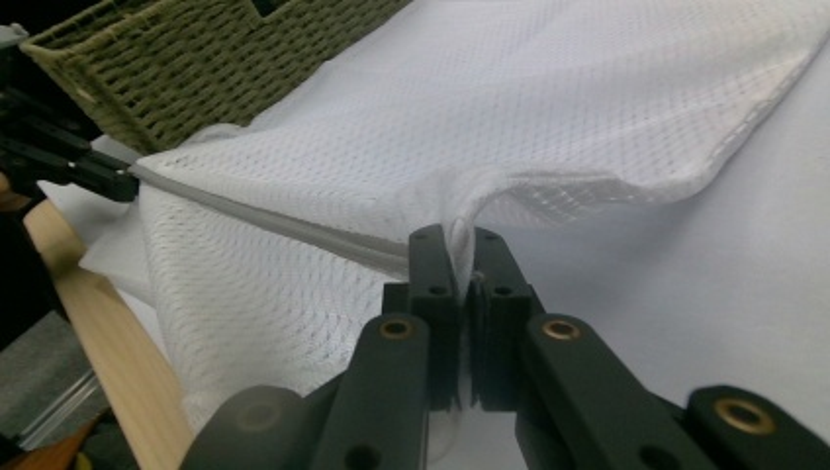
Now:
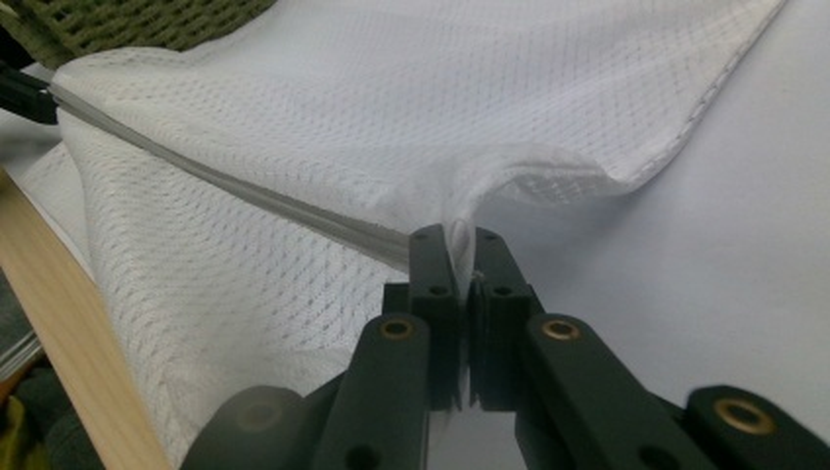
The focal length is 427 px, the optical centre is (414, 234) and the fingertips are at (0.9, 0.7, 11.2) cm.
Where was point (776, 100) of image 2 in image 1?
[810, 167]
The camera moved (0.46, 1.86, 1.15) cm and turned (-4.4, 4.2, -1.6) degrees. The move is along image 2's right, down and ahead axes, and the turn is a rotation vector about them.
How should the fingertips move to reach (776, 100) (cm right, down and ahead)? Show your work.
In image 1: (810, 167)
Lens distortion: small
Without the rotation = (810, 167) rotated by (4.4, -4.2, 1.6) degrees = (762, 148)
Disparity in y = 148 - 100 = 48 px
Pixels from centre = 148 - 234 = -86 px
Depth = (focal length * move down - pixels from centre * move ahead) / disparity = (427 * 1.86 - (-86) * 1.15) / 48 = (794.22 - (-98.9)) / 48 = 893.12 / 48 = 18.6 cm
Right of the camera: about 16.0 cm
Down from the camera: about -5.9 cm
From the fingertips = (right, down, depth) - fingertips = (16.0, -5.9, 18.6) - (0.9, 0.7, 11.2) = (15.1, -6.6, 7.4) cm
Is that point where the fingertips would close? no
